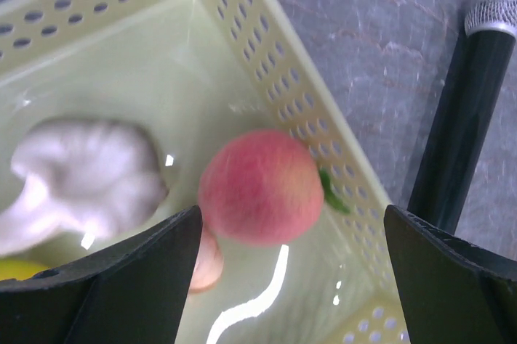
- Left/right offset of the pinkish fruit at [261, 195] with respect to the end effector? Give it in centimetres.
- 1.7 cm to the left
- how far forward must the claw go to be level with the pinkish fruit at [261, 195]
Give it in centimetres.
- 1.5 cm
